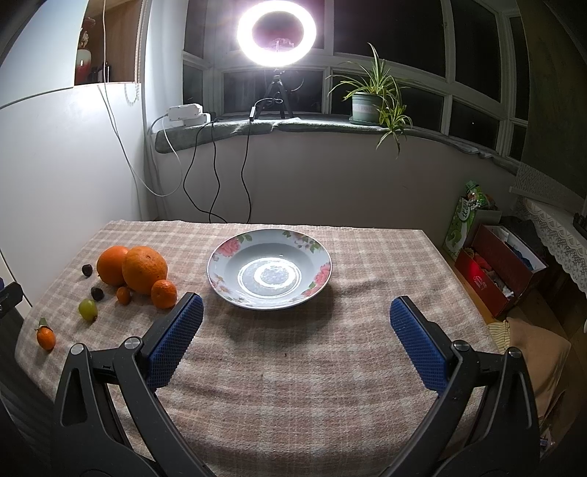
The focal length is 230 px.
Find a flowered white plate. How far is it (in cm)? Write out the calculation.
Location: (266, 269)
Edge pixels: (207, 269), (331, 269)
Size in the image = 331 - 207 = 124 px
Physical size ≈ 17.4 cm
Distance from the camera = focal length × physical size / size in the image = 230 × 17.4 / 124 = 32.3 cm
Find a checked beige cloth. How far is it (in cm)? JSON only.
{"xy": [312, 388], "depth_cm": 18.9}
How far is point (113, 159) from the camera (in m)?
0.49
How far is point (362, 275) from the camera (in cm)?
34.8
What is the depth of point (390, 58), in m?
1.06
